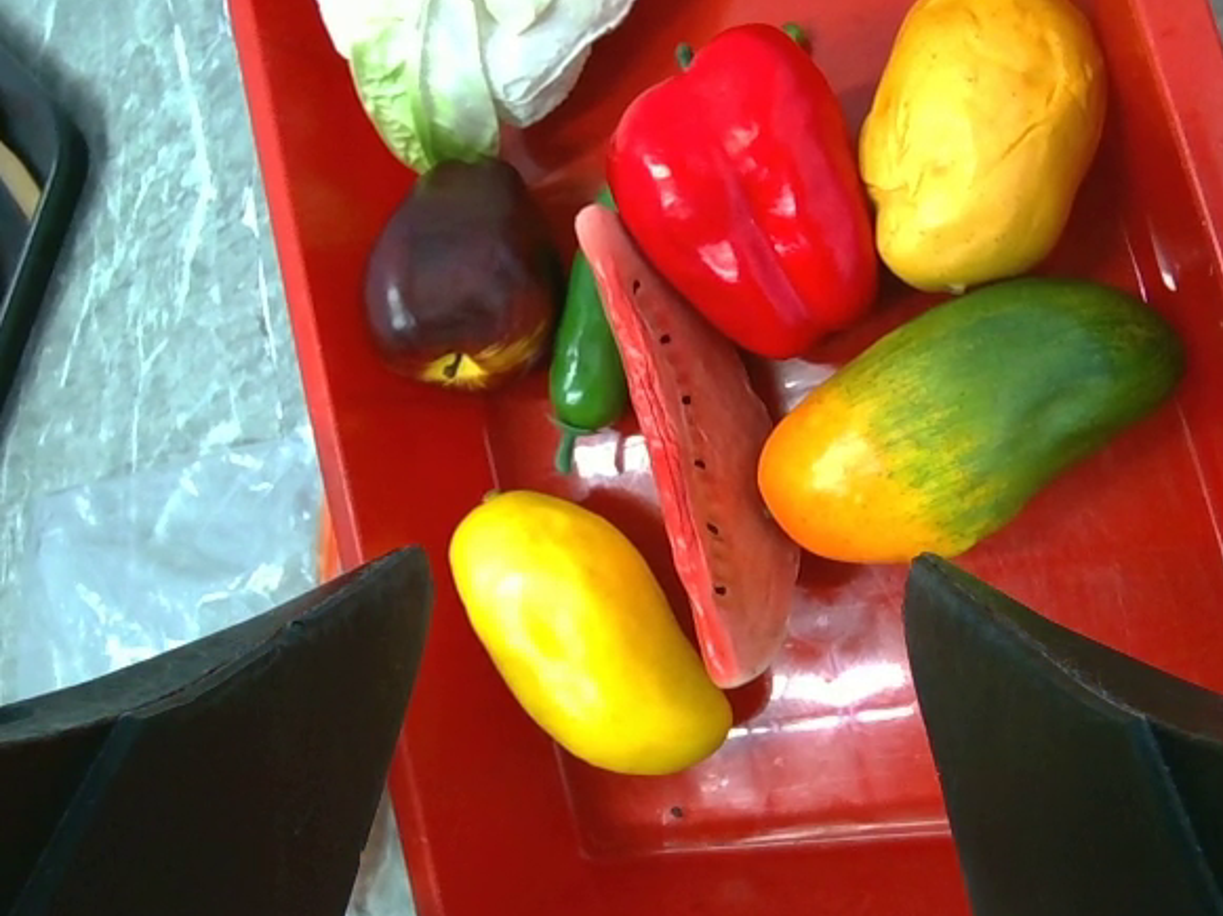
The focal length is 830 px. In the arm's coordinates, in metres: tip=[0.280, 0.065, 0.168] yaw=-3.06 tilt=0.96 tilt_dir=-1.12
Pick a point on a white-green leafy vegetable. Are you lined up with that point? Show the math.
White-green leafy vegetable: at (455, 51)
Going straight down, the gripper lands at: (835, 528)
Error right in the image ≈ -0.128 m
Error up in the image ≈ 0.159 m
Image right, in the arm's axes = (cos(yaw), sin(yaw)) = (cos(-3.06), sin(-3.06)) = (-0.997, -0.082)
Image up, in the arm's axes = (-sin(yaw), cos(yaw)) = (0.082, -0.997)
Move = error right * image right + error up * image up = -0.128 * (-0.997, -0.082) + 0.159 * (0.082, -0.997) = (0.141, -0.148) m
Goal = tip + move = (0.280, 0.065) + (0.141, -0.148) = (0.421, -0.083) m
Distance to move = sqrt(0.141^2 + (-0.148)^2) = 0.204 m
Lined up (within 0.02 m)? 0.204 >= 0.02, so no
